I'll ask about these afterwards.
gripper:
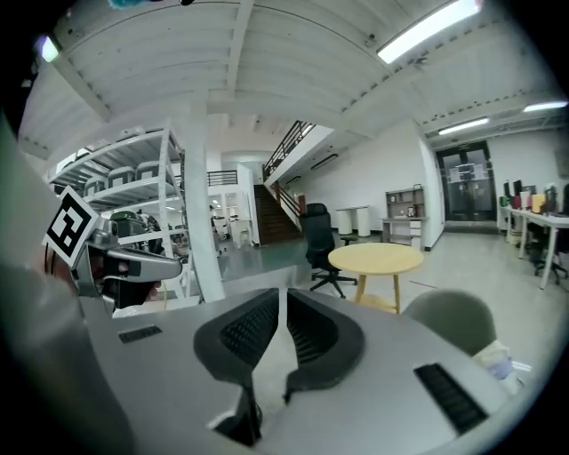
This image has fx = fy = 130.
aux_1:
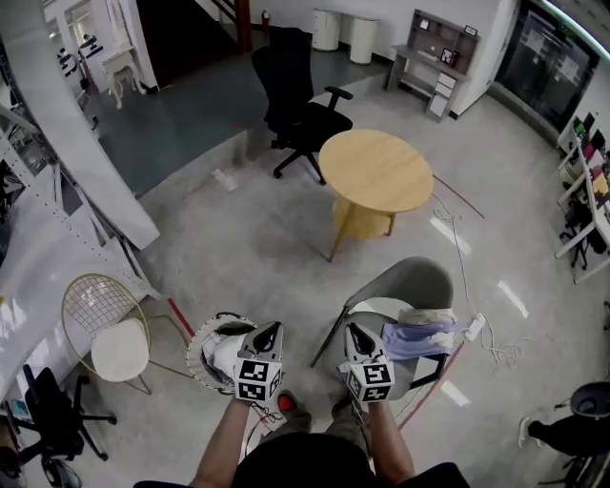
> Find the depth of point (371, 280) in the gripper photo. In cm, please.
approx. 158 centimetres
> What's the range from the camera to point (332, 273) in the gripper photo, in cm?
approx. 164 centimetres
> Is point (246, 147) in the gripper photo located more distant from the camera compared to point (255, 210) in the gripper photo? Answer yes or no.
yes
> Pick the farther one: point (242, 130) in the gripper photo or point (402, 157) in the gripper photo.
point (242, 130) in the gripper photo
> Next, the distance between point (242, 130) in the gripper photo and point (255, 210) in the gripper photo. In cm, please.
approx. 638 centimetres
